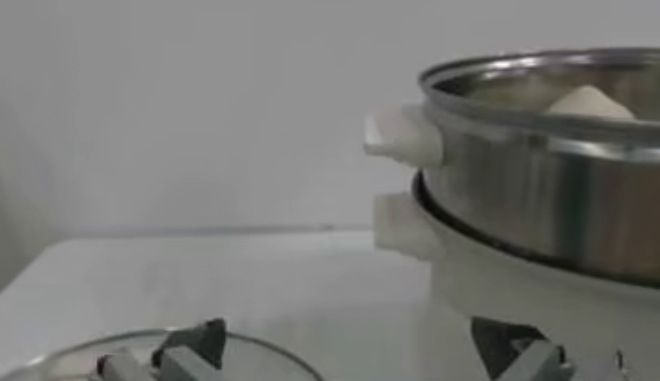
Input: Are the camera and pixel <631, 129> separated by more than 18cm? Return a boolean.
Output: true
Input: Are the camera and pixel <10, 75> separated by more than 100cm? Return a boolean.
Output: false
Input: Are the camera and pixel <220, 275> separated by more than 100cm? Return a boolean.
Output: false
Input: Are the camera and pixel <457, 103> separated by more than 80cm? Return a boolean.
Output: false
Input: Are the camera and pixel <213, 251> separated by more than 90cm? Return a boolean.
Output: false
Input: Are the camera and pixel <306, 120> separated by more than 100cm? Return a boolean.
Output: false
